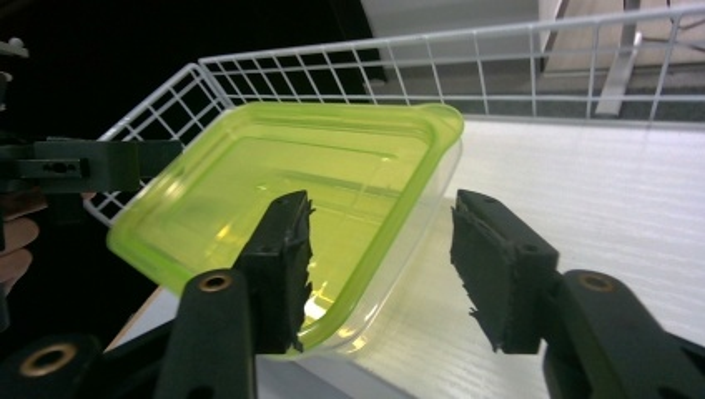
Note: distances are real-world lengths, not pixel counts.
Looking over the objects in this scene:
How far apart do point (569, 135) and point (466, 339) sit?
271mm

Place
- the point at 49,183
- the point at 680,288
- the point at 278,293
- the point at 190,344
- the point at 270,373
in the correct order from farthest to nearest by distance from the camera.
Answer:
1. the point at 270,373
2. the point at 680,288
3. the point at 49,183
4. the point at 278,293
5. the point at 190,344

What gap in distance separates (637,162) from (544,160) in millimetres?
85

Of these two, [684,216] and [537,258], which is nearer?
[537,258]

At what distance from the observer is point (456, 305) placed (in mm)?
341

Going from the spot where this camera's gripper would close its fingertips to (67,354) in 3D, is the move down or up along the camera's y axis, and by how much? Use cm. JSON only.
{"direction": "down", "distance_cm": 2.0}

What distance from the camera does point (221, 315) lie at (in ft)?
0.218

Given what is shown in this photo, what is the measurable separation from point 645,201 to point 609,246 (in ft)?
0.201

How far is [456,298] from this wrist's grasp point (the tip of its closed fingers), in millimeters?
265

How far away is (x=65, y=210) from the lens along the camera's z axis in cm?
23.1

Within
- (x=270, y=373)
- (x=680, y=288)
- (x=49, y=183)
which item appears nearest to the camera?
(x=49, y=183)

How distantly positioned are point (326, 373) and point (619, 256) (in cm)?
28.6

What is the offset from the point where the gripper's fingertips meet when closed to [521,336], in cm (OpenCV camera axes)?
(2.7, 2.2, -3.7)

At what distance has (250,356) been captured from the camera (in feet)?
0.190

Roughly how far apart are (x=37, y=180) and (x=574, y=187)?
1.451 ft

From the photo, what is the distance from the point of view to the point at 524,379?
28.2cm

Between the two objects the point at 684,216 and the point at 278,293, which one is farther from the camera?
the point at 684,216

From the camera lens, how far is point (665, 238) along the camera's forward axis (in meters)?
0.310

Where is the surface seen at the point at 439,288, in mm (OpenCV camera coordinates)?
(87, 89, 358)

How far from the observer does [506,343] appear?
77mm

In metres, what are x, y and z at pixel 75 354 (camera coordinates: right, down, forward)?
(-0.047, 0.026, 0.061)

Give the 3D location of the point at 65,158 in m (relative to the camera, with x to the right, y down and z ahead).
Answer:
(-0.161, -0.023, 0.202)

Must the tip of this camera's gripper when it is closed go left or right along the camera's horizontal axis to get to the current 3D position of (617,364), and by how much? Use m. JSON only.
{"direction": "right", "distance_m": 0.026}

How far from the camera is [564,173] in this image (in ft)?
1.282

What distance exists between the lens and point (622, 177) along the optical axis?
0.362 m

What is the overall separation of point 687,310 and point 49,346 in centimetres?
37.7
